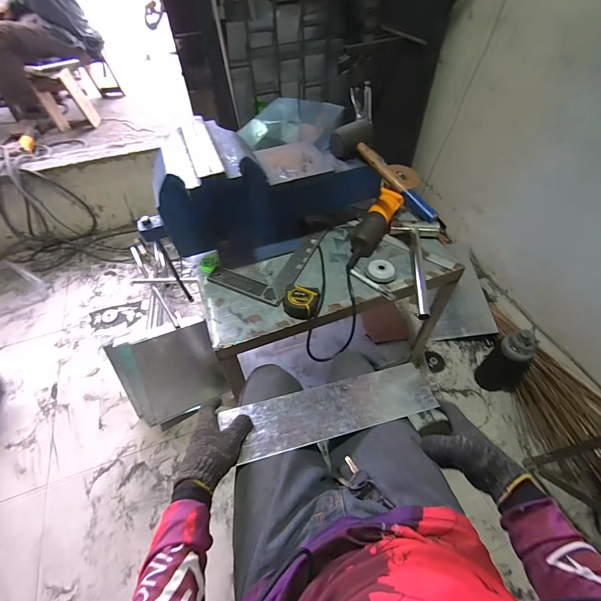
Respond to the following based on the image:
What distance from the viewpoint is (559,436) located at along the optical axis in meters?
0.956

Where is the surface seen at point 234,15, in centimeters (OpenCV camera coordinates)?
(-26.4, -114.5, 131.1)

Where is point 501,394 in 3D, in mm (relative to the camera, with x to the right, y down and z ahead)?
(672, 315, 1090)

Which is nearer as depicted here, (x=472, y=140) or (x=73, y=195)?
(x=472, y=140)

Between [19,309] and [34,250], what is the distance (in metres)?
0.388

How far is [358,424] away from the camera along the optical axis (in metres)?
0.550

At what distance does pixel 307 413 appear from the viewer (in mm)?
568

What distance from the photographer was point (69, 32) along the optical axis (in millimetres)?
1721

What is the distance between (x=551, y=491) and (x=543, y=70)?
128.0cm

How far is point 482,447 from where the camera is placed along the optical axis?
47.7 centimetres

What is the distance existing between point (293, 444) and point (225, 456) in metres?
0.109

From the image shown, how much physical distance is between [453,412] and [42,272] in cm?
179.5

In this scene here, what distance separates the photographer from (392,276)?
753 millimetres

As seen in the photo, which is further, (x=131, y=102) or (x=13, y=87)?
(x=131, y=102)

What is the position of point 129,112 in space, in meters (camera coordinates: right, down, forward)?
(-1.101, -1.207, 2.096)

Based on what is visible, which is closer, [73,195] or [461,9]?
[461,9]

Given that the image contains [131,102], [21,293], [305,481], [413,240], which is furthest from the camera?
[131,102]

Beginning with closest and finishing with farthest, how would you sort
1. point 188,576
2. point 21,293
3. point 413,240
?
point 188,576 → point 413,240 → point 21,293

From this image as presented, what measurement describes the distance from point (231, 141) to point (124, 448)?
98.3 cm

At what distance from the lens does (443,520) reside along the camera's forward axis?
0.418 metres

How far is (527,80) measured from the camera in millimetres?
1092

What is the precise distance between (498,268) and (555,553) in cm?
128.8

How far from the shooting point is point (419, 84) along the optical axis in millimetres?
1459
